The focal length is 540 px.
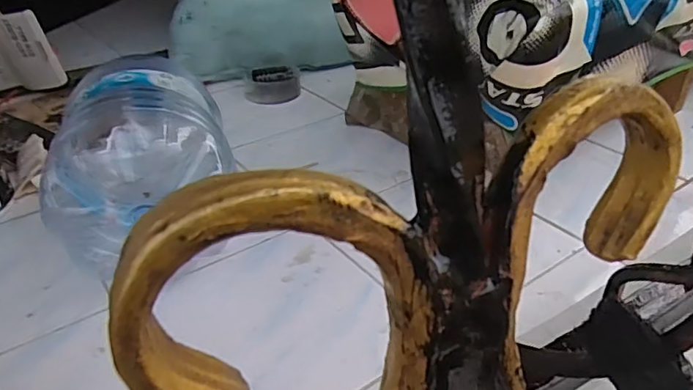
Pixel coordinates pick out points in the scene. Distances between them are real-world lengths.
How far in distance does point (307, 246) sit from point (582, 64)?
47.6 cm

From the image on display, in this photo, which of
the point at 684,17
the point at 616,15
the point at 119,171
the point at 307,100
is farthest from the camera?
the point at 307,100

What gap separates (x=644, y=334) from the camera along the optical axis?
0.228m

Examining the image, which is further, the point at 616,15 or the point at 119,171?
the point at 616,15

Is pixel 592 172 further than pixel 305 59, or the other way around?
pixel 305 59

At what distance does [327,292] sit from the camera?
70.7 cm

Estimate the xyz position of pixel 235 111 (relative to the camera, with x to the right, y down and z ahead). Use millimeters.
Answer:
(-255, -193, 1245)

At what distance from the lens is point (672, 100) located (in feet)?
3.822

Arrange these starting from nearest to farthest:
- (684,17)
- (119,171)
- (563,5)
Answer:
(119,171), (563,5), (684,17)

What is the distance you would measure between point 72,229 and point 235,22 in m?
0.813

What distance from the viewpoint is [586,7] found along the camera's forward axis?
72.7cm

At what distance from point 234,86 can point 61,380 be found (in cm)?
93.4

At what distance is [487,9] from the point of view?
0.730 m

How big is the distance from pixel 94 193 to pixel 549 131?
2.056 feet

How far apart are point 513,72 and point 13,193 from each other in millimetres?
836

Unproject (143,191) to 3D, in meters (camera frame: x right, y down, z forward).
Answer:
(-0.239, -0.004, 0.638)

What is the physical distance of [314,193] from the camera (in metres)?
0.079

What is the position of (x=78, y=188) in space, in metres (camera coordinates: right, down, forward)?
(-0.313, -0.007, 0.631)

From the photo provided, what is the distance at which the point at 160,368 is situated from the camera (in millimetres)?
83

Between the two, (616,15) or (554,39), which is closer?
(554,39)

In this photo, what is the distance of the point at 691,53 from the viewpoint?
105.9 cm

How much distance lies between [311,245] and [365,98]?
42.6cm

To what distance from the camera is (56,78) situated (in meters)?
1.257
